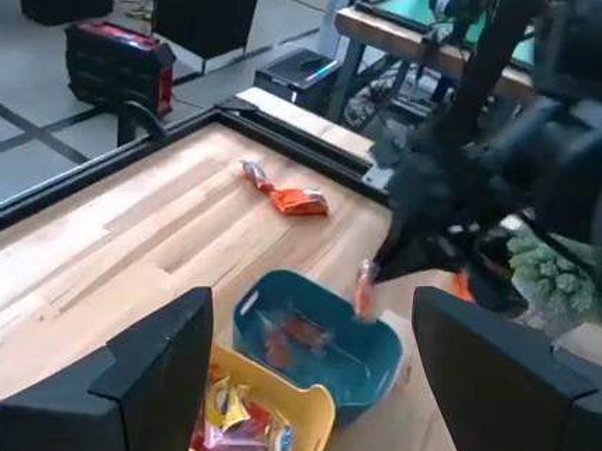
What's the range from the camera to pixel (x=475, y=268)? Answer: Looks like 13.4 in.
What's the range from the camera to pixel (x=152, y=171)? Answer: Looks like 26.0 in.
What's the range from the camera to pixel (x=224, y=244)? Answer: Looks like 23.0 in.
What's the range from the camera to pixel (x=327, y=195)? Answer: Looks like 28.7 in.
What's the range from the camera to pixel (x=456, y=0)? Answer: Looks like 59.3 in.
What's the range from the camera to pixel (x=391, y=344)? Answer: Looks like 17.8 in.
